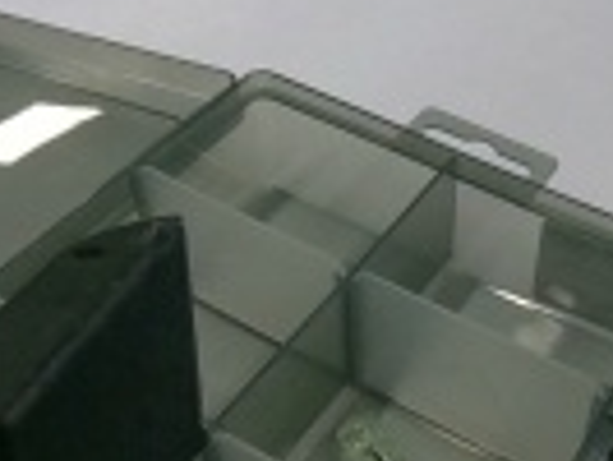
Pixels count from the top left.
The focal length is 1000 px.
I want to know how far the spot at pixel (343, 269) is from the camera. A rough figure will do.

~224 millimeters

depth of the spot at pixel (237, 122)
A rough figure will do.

~285 millimeters

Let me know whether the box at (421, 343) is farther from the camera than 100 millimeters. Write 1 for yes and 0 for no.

1

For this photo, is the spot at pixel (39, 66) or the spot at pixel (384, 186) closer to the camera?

the spot at pixel (384, 186)

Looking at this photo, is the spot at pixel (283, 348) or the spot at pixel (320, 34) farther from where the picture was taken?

the spot at pixel (320, 34)

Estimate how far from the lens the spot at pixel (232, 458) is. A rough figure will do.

~198 millimeters

